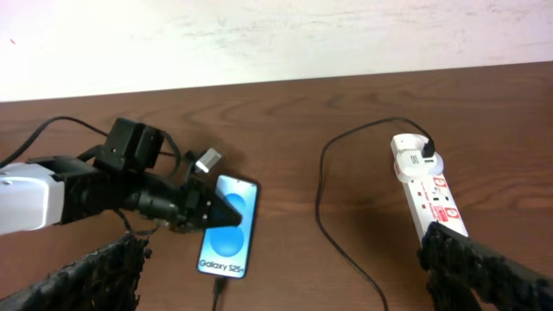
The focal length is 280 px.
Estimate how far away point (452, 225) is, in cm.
41.2
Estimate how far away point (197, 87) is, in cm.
71.6
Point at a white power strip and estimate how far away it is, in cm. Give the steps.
Position in the image: (430, 201)
Opposite edges: (405, 194), (445, 181)
Size in pixels = sqrt((445 - 405)**2 + (194 - 181)**2) = 42 px
Physical size ~ 6.8 cm
Distance from the camera = focal length * physical size / size in pixels = 280 * 6.8 / 42 = 45.3 cm
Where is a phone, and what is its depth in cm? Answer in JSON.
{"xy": [225, 243], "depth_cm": 44.1}
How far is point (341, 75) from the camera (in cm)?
66.5
